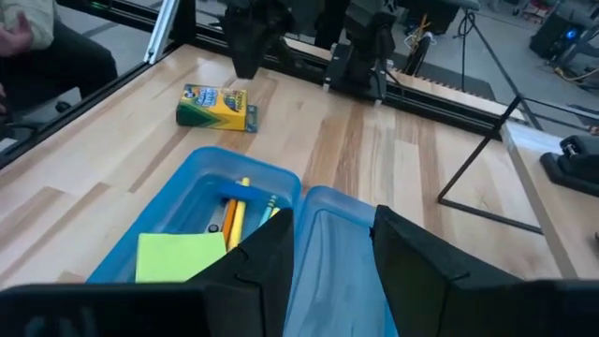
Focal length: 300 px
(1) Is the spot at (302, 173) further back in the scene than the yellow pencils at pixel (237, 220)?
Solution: Yes
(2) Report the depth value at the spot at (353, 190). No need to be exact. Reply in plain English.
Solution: Approximately 423 millimetres.
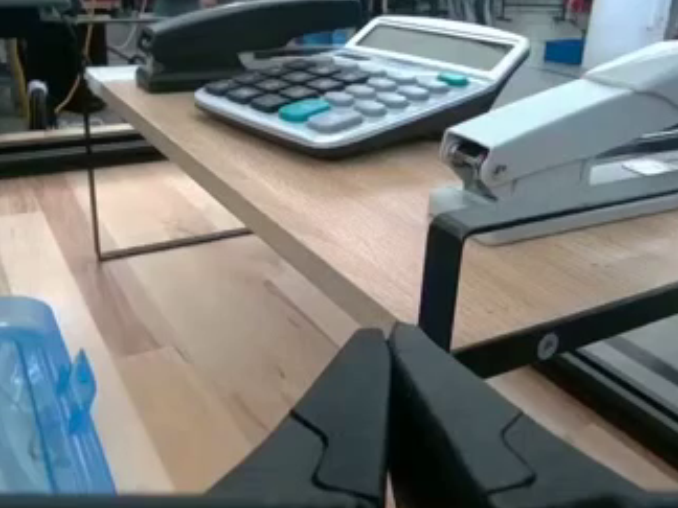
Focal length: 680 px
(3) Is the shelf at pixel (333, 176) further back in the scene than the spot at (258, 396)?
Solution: No
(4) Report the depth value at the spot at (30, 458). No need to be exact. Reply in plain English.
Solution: Approximately 319 millimetres.
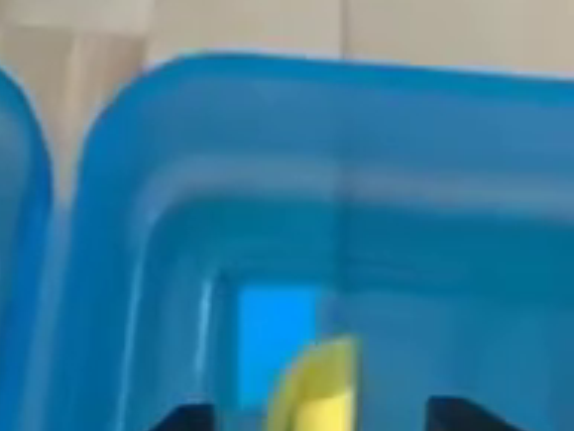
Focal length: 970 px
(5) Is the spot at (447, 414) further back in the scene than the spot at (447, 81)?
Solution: No
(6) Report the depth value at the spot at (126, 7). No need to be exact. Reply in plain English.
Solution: Approximately 227 millimetres.
